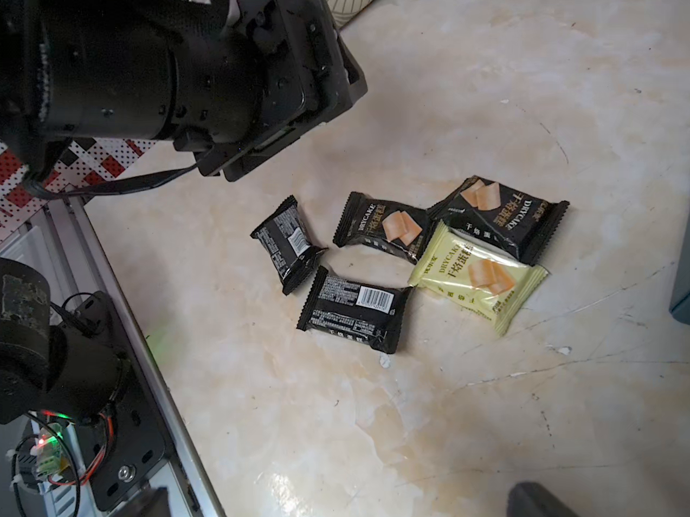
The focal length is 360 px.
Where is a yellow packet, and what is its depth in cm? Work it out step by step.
Position in the image: (463, 269)
Edge pixels: (426, 248), (523, 302)
Span in the image = sqrt((523 - 426)^2 + (302 - 248)^2) = 111 px
True span ≈ 7.7 cm
Distance from the camera = focal length * true span / span in the image = 360 * 7.7 / 111 = 25.0 cm
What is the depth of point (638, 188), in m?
0.27
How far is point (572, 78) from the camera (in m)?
0.32
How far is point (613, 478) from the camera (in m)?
0.21
